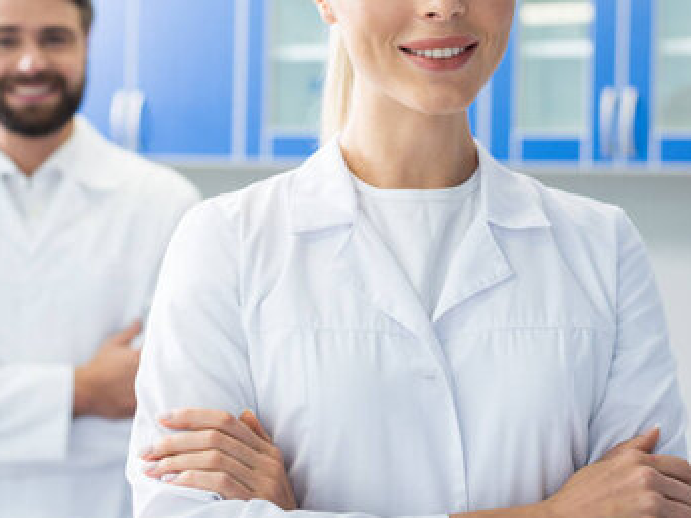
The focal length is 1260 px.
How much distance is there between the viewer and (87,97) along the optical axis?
360 centimetres

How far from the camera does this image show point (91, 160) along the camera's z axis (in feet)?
7.72

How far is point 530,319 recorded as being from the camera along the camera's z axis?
4.56 feet

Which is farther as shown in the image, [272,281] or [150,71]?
[150,71]

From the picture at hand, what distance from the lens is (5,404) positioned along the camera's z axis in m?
2.12

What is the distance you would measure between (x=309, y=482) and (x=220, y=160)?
7.11ft

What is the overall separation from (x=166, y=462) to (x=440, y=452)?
291 mm

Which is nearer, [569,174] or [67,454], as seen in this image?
[67,454]

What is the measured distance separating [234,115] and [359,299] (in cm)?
211

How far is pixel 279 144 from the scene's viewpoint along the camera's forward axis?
133 inches

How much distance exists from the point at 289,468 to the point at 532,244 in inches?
14.8

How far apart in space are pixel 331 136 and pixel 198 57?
75.4 inches

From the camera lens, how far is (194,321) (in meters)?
1.38

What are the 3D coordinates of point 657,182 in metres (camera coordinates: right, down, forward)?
(0.85, -0.21, 3.47)

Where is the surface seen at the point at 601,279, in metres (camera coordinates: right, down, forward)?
(0.29, 0.02, 1.44)

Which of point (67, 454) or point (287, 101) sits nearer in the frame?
point (67, 454)

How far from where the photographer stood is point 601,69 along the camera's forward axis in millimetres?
3043

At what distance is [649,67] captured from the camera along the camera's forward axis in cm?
301

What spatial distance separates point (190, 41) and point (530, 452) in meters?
2.34

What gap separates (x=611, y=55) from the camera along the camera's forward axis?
9.98 ft

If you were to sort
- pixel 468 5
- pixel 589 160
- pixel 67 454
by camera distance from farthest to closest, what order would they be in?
pixel 589 160 > pixel 67 454 > pixel 468 5

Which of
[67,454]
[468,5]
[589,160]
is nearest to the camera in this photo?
[468,5]

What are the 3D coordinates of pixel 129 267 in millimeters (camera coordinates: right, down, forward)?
(-391, 15, 2267)
